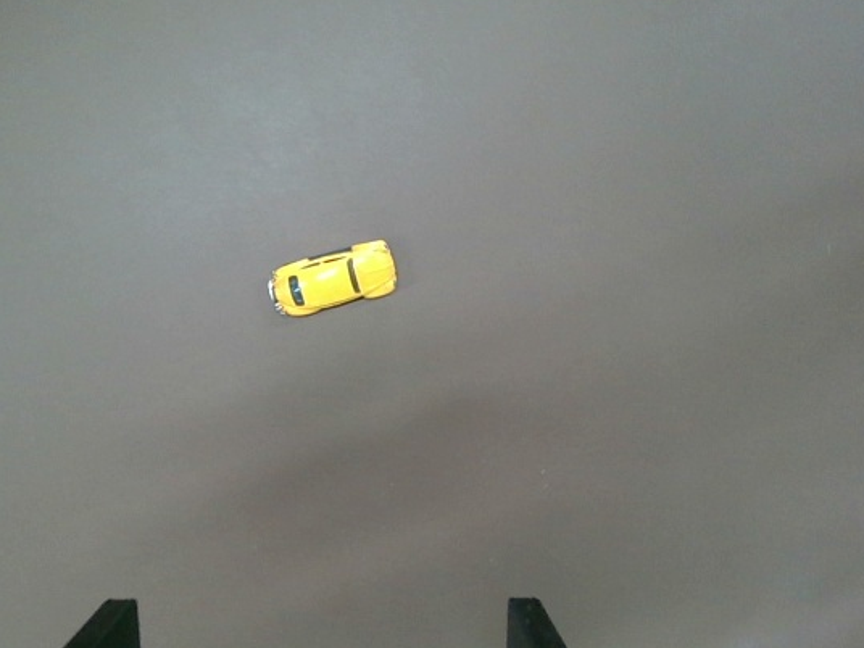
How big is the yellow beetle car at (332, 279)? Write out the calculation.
Actual size ≈ 11.2 cm
Endpoints: (269, 295), (394, 264)
Apparent size = √((394 - 269)² + (295 - 264)²) = 129 px
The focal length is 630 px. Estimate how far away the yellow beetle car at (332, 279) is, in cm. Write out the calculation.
Distance from the camera = focal length · actual size / apparent size = 630 · 11.2 / 129 = 54.7 cm
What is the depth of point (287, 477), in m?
0.59
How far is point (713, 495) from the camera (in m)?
0.63
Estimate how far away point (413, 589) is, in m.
0.63
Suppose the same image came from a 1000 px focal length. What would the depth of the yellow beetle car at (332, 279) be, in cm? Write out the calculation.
Distance from the camera = focal length · actual size / apparent size = 1000 · 11.2 / 129 = 86.8 cm
